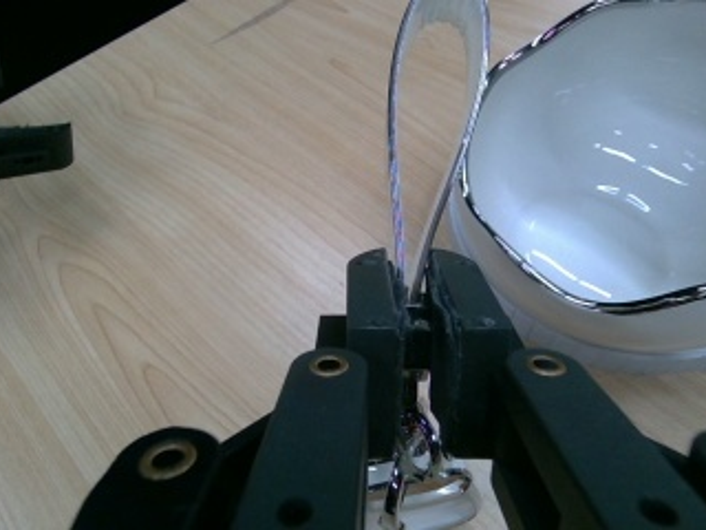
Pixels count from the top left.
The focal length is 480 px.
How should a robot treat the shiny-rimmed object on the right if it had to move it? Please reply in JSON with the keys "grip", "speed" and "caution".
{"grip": "gentle but secure, on the rim or sides", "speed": "slow", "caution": "it may be breakable, so avoid knocking it or setting it down hard"}
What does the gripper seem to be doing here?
It seems to be holding a looped strap with metal hardware, perhaps to move it near or into the bowl.
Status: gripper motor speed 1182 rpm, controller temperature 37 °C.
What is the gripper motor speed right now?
The gripper motor speed is 1182 rpm.
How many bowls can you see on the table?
There is one bowl on the table.
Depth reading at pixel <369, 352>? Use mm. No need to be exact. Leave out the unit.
78
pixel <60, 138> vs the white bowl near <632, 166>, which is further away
pixel <60, 138>
